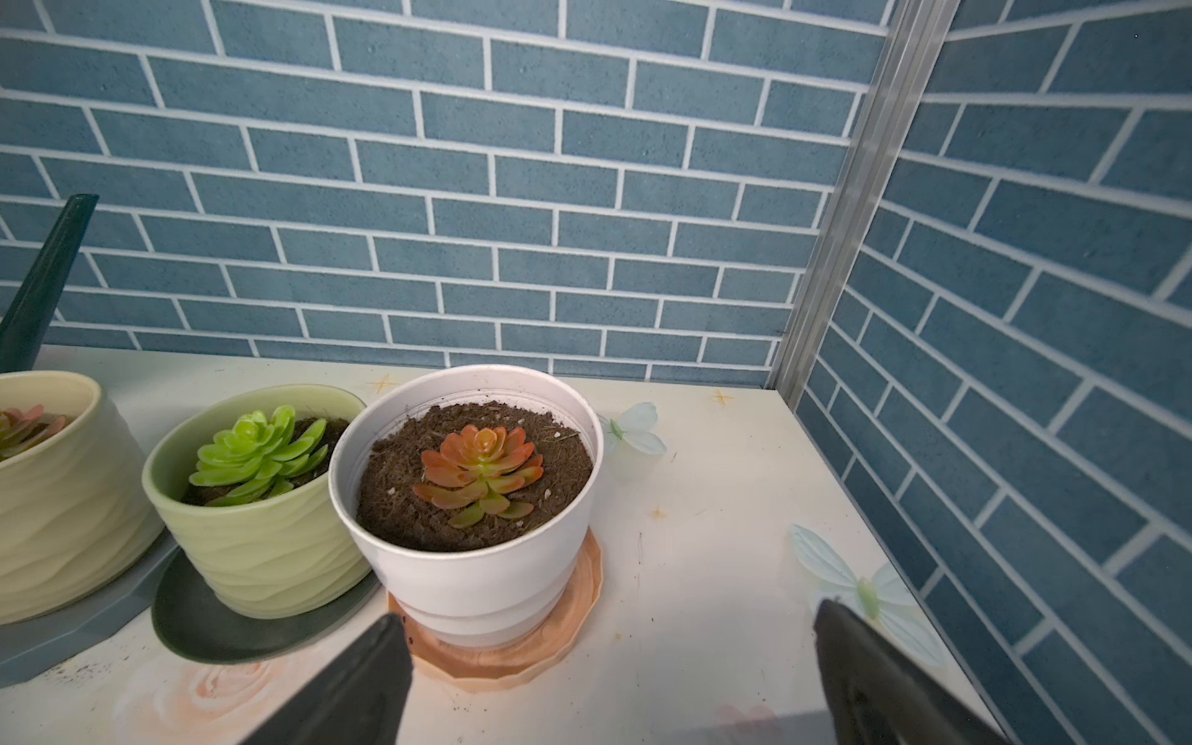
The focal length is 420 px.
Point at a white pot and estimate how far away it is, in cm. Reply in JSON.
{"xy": [482, 596], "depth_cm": 18.3}
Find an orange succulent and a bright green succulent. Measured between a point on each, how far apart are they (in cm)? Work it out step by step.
Orange succulent: at (482, 464), depth ≈ 21.8 cm
Bright green succulent: at (250, 456), depth ≈ 22.7 cm
Offset in the image plane ≈ 12.9 cm
Depth offset = 22.7 - 21.8 = 0.9 cm
Total distance = sqrt(offset in the image plane^2 + depth offset^2) = sqrt(12.9^2 + 0.9^2) = 12.9 cm
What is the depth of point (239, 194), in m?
0.40
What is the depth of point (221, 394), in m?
0.41
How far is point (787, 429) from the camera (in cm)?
46.0
